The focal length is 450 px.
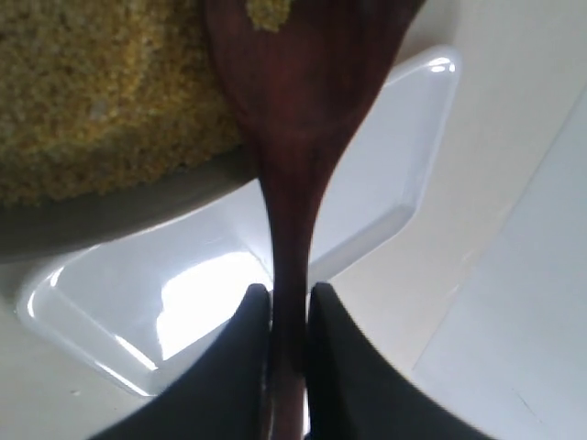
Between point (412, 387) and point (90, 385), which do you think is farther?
point (90, 385)

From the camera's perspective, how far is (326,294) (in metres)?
0.109

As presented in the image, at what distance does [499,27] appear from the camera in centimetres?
29.1

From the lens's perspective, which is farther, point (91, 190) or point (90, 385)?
point (90, 385)

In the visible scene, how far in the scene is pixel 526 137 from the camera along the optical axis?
469 mm

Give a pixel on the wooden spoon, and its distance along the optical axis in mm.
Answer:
(299, 109), 94 mm

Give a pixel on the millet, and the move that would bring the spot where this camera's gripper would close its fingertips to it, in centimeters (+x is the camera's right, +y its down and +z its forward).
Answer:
(101,92), offset (-3.6, -5.3, -3.3)

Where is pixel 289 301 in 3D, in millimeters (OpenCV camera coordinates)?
(-1, 23, 103)

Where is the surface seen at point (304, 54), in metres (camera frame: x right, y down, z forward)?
(0.002, -0.030, 0.092)

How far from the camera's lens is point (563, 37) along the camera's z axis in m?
0.360

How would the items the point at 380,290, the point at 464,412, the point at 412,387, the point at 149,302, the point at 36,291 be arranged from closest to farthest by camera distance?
the point at 412,387 → the point at 36,291 → the point at 149,302 → the point at 380,290 → the point at 464,412

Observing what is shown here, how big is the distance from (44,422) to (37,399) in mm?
32

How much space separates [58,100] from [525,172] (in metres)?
0.577

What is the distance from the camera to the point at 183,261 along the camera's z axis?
251mm

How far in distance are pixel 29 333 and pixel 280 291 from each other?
172 millimetres

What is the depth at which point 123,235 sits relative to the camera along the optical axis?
0.331ft

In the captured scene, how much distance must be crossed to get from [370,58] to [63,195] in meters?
0.073

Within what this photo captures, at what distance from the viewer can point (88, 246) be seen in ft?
0.319

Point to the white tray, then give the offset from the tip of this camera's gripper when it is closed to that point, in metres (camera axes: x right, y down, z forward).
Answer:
[367, 175], offset (0.053, -0.049, 0.196)

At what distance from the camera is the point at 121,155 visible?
0.326ft
